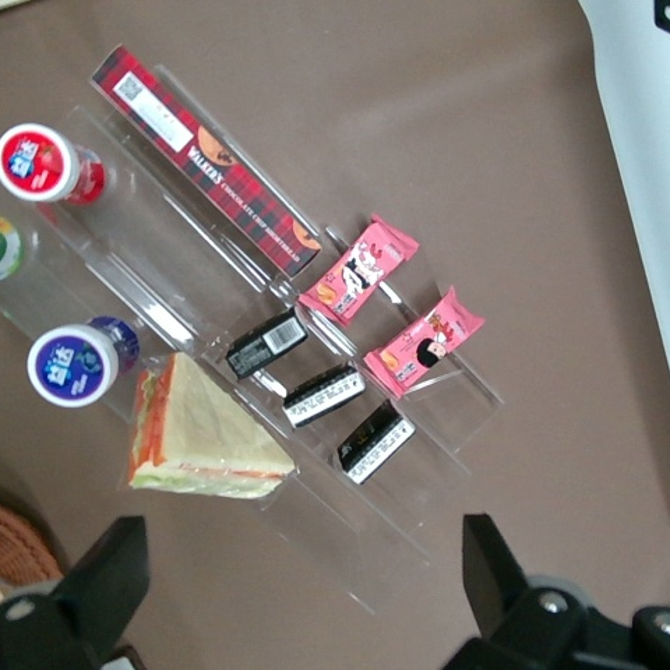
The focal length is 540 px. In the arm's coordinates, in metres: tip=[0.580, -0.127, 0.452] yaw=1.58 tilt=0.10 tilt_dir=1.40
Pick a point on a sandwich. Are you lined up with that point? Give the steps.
Sandwich: pixel (205, 440)
Where the gripper would land: (296, 344)
Gap right in the picture ≈ -0.067 m
Gap up in the picture ≈ -0.053 m
Picture right, in the arm's axes = (cos(yaw), sin(yaw)) = (cos(1.58), sin(1.58)) = (-0.009, 1.000)
Picture up, in the arm's axes = (-sin(yaw), cos(yaw)) = (-1.000, -0.009)
Move = gap right * picture right + gap up * picture up = -0.067 * (-0.009, 1.000) + (-0.053) * (-1.000, -0.009) = (0.054, -0.067) m
Goal = tip + move = (0.580, -0.127) + (0.054, -0.067) = (0.634, -0.194) m
Distance to move = sqrt(0.054^2 + (-0.067)^2) = 0.086 m
Lined up (within 0.02 m)? 0.086 >= 0.02, so no
